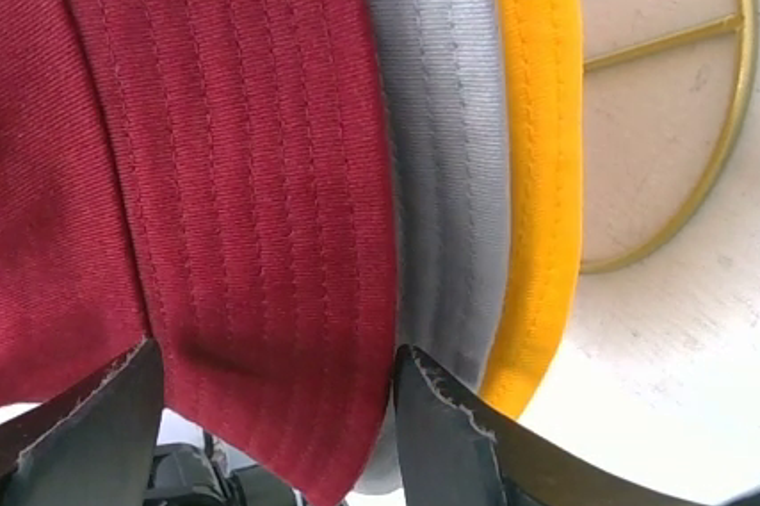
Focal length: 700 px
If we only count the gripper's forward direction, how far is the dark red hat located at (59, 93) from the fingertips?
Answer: ~2.2 cm
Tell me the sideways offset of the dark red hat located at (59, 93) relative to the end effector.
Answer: Left: 3.8 cm
